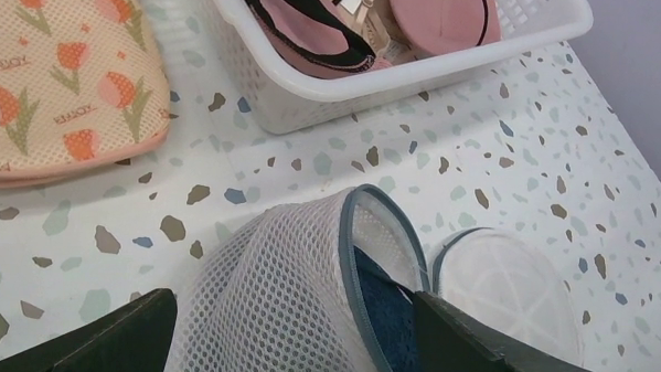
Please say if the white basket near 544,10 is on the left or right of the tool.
right
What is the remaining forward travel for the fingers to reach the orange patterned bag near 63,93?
153mm
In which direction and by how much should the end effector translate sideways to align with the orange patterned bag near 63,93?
left by 143mm
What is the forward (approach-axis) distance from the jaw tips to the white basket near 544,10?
344mm
